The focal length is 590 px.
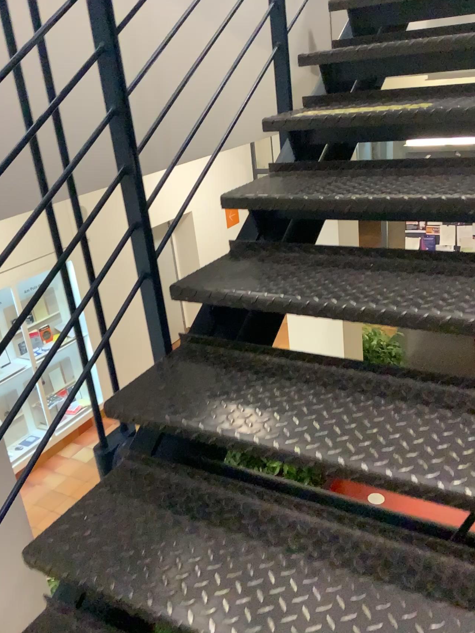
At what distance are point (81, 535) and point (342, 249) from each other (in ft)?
3.14

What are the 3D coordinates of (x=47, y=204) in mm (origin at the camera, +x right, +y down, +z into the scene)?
(-405, -239, 1272)

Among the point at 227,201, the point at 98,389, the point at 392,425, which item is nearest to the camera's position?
the point at 392,425

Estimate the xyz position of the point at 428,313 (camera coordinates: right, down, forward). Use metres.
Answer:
(0.39, -0.01, 1.22)

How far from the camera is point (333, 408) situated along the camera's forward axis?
122cm

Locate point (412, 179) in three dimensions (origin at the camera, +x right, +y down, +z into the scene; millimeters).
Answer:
(464, -364, 1562)

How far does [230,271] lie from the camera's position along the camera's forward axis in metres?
1.56

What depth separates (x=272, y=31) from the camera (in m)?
2.06

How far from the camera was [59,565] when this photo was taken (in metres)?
1.17

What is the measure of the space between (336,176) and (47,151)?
1.21 meters

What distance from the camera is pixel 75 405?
171cm

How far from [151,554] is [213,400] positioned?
332 millimetres

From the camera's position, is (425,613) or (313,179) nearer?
(425,613)

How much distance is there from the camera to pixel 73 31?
2.51 m

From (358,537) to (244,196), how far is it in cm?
93

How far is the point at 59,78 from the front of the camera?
2345 mm

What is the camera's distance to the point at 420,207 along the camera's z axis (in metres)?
1.44

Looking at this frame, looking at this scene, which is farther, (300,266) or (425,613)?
(300,266)

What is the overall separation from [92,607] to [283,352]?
69 cm

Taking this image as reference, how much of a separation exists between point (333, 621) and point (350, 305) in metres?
0.61

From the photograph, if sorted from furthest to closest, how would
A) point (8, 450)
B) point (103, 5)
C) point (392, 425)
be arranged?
point (8, 450)
point (103, 5)
point (392, 425)

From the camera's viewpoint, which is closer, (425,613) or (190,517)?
(425,613)

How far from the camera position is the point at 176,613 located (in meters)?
1.03
